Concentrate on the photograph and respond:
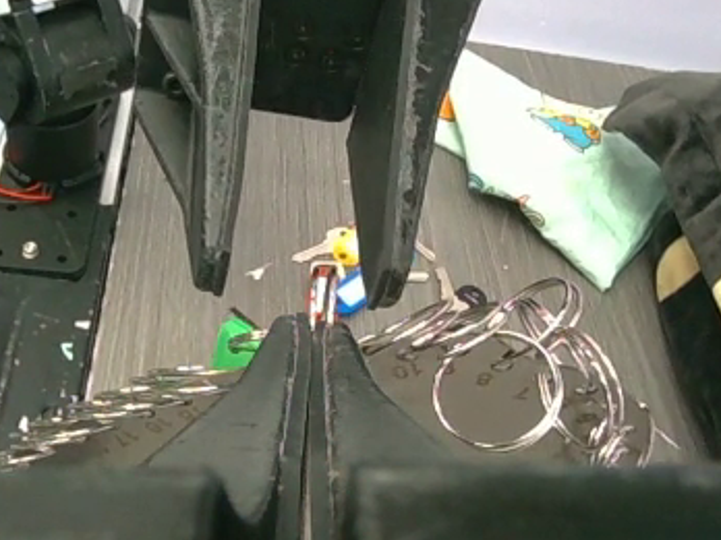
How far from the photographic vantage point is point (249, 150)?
64.0cm

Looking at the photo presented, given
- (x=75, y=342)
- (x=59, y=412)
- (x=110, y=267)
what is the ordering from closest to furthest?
(x=59, y=412) → (x=75, y=342) → (x=110, y=267)

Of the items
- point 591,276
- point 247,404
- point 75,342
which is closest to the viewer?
point 247,404

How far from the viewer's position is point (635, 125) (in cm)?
60.9

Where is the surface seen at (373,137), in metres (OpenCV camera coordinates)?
(0.003, -0.031, 0.188)

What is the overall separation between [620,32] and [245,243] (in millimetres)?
533

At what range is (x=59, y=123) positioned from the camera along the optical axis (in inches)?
20.13

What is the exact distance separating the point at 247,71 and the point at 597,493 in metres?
0.142

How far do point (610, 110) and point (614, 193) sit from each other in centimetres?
11.7

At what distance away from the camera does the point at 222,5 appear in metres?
0.163

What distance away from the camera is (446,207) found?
64.7cm

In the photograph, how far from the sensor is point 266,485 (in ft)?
0.245

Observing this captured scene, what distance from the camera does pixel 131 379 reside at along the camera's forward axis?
485 mm

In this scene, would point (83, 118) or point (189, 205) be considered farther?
point (83, 118)

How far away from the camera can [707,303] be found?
53.8 centimetres

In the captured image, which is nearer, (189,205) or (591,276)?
(189,205)

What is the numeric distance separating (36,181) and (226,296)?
15.5 centimetres

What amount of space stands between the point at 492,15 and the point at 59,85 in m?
0.528

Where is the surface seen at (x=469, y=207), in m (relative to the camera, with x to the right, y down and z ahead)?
(0.086, -0.050, 0.653)

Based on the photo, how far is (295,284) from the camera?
565mm

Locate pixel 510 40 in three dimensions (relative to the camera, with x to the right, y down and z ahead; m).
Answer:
(0.163, -0.251, 0.885)

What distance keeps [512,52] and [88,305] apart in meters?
0.501

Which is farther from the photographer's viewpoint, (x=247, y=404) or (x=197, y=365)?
(x=197, y=365)
